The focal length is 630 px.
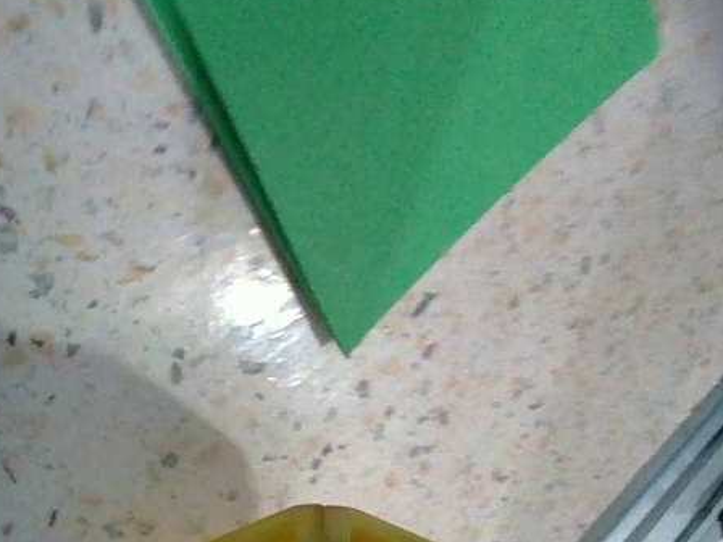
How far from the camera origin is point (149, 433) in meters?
0.080

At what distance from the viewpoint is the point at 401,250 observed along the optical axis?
102mm

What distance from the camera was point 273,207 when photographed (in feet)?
0.276

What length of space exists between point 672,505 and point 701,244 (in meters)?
0.091

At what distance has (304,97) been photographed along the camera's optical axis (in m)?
0.084

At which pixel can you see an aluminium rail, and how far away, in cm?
(668, 523), 20.9 cm

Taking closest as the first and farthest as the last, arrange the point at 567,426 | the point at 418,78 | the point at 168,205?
the point at 168,205 → the point at 418,78 → the point at 567,426

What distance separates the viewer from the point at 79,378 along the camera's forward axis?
72mm

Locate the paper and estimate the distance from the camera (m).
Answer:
(410, 104), 0.097 m

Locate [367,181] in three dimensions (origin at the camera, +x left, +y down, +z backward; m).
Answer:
(-0.001, -0.013, -0.094)

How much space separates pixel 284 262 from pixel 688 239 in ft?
0.409

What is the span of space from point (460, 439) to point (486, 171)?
0.171 ft

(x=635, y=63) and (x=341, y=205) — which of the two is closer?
(x=341, y=205)

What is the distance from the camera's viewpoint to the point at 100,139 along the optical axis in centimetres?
6.9

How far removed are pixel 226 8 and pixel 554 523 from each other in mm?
142

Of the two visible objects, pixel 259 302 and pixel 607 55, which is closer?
pixel 259 302

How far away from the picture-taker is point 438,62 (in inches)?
3.90

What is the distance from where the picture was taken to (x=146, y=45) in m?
0.070

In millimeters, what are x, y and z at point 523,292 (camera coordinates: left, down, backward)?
(-32, 4, -127)
